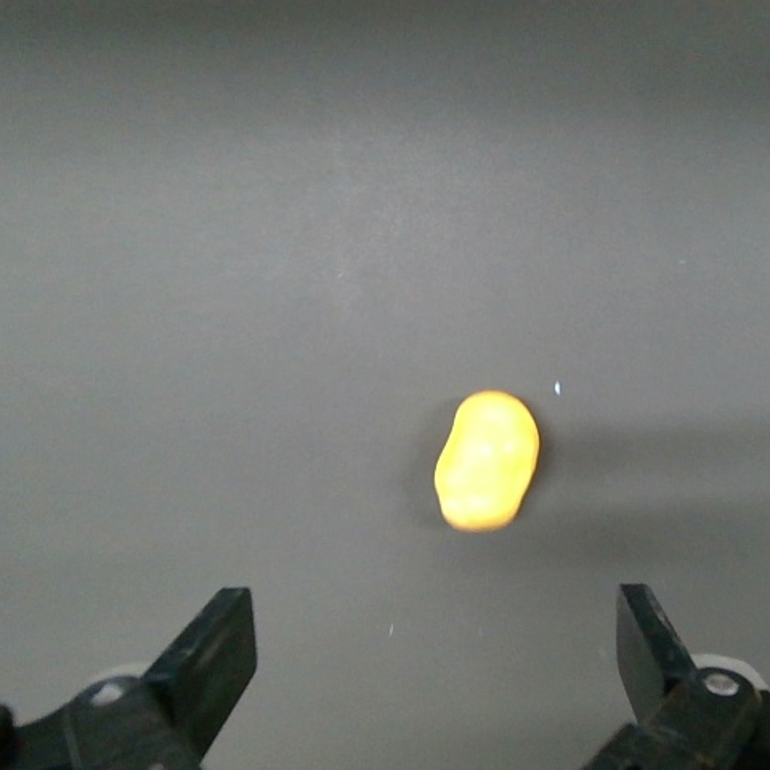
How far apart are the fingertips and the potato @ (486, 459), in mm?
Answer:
Something like 235mm.
